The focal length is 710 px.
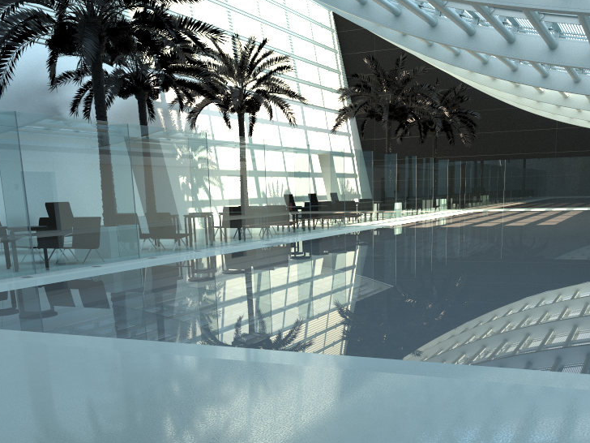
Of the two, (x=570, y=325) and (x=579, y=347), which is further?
(x=570, y=325)

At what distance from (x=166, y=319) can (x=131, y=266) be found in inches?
243

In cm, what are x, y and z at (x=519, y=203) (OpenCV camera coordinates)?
(1250, -98, 4018)

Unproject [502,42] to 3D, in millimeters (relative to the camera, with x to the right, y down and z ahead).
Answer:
(4815, -4023, 17536)

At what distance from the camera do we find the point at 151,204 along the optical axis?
15413 millimetres

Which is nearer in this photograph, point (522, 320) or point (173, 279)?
point (522, 320)

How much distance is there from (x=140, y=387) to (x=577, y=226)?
20540 mm

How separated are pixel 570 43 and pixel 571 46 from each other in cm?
7

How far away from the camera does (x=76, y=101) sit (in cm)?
2283

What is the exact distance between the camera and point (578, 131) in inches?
1576

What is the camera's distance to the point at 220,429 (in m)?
3.78

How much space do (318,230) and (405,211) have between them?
9.22 metres

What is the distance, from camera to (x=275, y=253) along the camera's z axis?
1582cm

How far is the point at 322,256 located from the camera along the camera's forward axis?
14.7 metres

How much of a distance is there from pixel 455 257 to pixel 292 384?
31.4 ft

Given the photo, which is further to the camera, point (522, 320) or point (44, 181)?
point (44, 181)

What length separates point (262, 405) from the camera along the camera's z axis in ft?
13.8

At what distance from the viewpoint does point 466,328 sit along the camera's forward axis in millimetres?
6686

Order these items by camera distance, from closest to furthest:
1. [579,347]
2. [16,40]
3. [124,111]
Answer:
[579,347] < [16,40] < [124,111]

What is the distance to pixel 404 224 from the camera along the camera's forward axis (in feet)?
89.7

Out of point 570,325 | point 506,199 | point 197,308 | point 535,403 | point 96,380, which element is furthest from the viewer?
point 506,199

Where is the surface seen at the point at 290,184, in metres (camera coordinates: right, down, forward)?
(-0.12, -1.03, 21.37)

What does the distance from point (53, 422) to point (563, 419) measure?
9.59 ft
